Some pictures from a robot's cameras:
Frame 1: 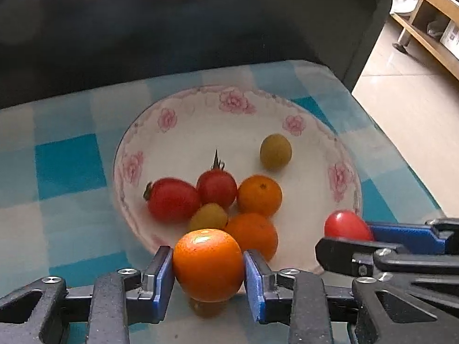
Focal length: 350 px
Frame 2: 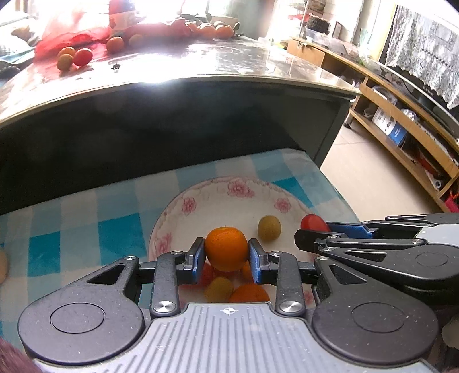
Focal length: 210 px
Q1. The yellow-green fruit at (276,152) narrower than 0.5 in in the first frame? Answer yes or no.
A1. No.

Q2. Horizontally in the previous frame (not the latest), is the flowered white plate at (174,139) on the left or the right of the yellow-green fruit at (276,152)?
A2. Left.

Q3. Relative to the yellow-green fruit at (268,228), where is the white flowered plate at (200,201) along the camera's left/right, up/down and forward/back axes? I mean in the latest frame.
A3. 3 in to the left, 1 in up, 1 in forward.

